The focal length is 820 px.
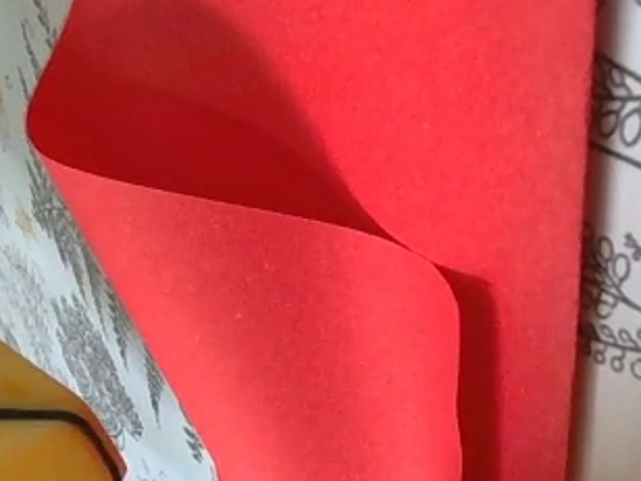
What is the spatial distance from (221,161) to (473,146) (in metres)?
0.044

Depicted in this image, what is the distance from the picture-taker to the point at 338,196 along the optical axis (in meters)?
0.089

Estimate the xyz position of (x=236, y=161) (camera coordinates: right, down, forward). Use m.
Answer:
(-0.010, -0.010, 0.104)

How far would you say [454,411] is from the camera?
8.0 centimetres

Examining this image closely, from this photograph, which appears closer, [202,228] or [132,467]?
[202,228]

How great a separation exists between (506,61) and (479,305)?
2.2cm

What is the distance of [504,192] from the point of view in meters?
0.068

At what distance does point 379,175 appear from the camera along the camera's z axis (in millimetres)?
82

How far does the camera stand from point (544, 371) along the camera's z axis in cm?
7.0

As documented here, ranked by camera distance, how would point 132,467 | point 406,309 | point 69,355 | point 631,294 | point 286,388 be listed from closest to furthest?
point 631,294, point 406,309, point 286,388, point 132,467, point 69,355

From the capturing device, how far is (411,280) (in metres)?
0.080

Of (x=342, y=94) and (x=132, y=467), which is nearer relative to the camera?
(x=342, y=94)

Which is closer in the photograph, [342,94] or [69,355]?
[342,94]

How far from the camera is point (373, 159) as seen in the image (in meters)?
0.082

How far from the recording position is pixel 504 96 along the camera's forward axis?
0.065 metres

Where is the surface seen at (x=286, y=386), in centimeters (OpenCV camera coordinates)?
(-0.4, 1.9, 10.4)

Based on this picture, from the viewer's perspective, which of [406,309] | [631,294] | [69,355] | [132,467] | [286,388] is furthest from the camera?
[69,355]

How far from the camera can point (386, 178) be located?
0.266 ft

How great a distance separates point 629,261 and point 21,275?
0.274 meters

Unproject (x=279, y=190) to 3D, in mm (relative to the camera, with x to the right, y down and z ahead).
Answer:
(-4, -6, 98)

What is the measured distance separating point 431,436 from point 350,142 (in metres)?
0.032

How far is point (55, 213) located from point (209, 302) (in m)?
0.128
